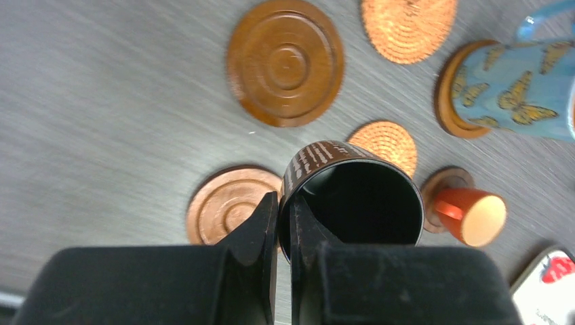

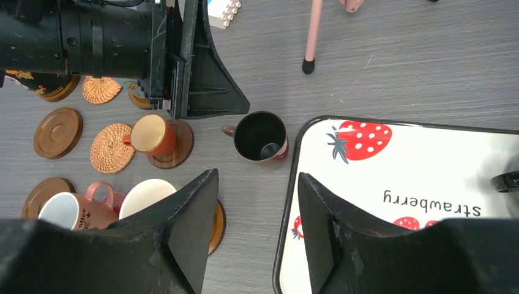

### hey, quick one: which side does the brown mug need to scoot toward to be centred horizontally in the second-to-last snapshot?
left

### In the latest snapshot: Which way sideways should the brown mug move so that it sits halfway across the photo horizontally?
right

